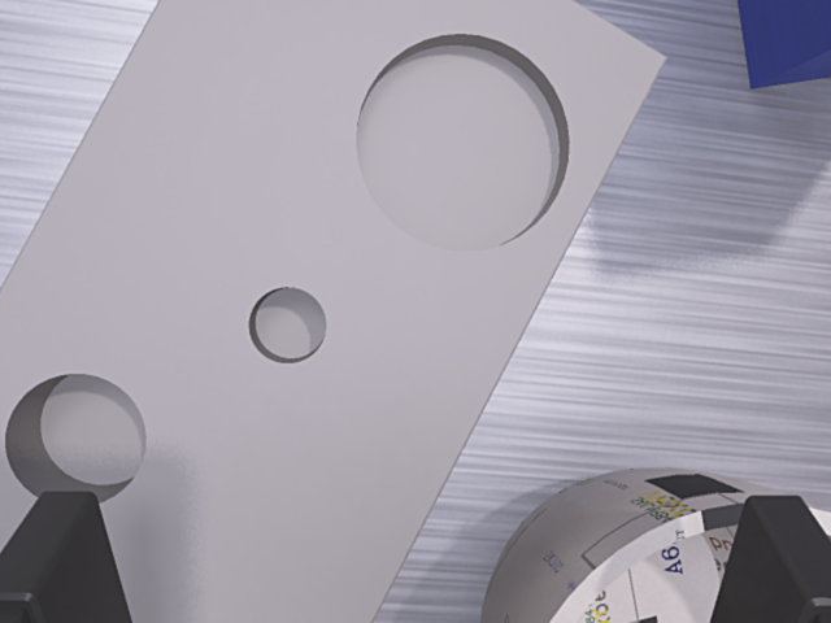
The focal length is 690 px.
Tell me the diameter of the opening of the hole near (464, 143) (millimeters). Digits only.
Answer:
34
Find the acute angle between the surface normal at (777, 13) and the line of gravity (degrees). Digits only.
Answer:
90
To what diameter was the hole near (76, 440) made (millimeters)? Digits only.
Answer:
20
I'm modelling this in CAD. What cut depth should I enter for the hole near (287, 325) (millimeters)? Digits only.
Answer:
9
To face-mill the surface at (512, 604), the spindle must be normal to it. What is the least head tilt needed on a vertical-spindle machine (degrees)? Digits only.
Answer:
87
